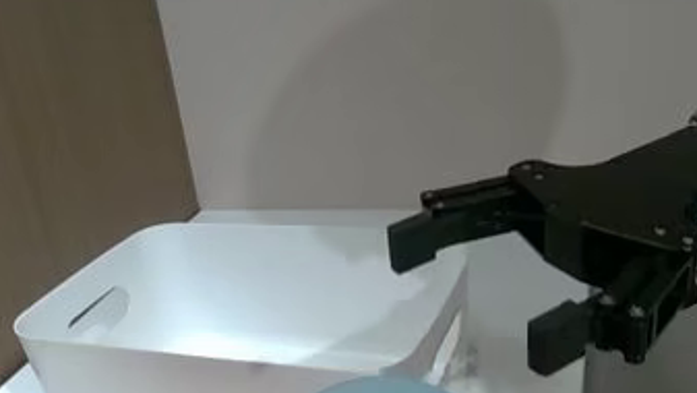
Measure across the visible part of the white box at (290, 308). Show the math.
True size ~ 32.2 cm
Edges: (42, 380), (464, 258)
Apparent size = sqrt((464 - 42)**2 + (380 - 258)**2) = 439 px
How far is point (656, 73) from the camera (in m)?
0.848
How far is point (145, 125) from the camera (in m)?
0.945
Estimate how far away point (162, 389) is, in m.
0.528
